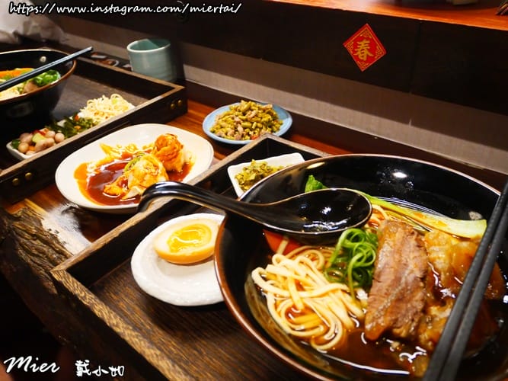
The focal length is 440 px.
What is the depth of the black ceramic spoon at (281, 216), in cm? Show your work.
Edges: (137, 208), (369, 217)
Physical size across the line of sight: about 16.8 cm
Apparent size = sqrt((369 - 137)^2 + (217 - 208)^2) = 232 px
Distance from the camera = focal length * physical size / apparent size = 440 * 16.8 / 232 = 31.9 cm
